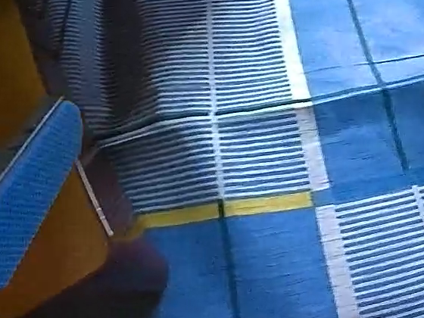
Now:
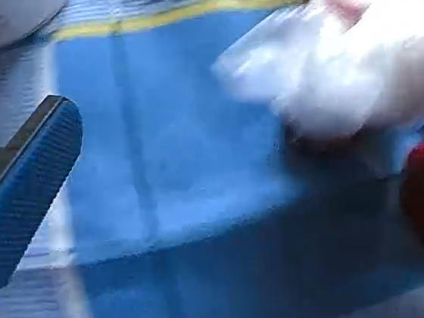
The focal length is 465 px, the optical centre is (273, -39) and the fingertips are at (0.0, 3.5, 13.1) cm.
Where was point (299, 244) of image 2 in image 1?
out of view
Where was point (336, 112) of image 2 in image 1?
out of view
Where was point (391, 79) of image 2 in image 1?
out of view
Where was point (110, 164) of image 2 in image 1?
[341, 35]
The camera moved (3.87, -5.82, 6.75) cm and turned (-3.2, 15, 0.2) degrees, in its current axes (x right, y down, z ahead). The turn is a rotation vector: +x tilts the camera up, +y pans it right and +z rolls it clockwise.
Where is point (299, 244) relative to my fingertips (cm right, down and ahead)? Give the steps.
In image 1: out of view, so can't triangulate
Depth ≈ 15.6 cm
Right of the camera ≈ 1.0 cm
Down from the camera ≈ 11.0 cm
From the fingertips = (right, down, depth) − fingertips = (1.0, 11.0, 15.6) − (0.0, 3.5, 13.1) = (1.0, 7.5, 2.5) cm
Between the fingers? no
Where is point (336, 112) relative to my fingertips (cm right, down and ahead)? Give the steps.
In image 1: out of view, so can't triangulate
Depth ≈ 13.8 cm
Right of the camera ≈ 2.0 cm
Down from the camera ≈ 4.7 cm
From the fingertips = (right, down, depth) − fingertips = (2.0, 4.7, 13.8) − (0.0, 3.5, 13.1) = (2.0, 1.2, 0.7) cm
Between the fingers? maybe
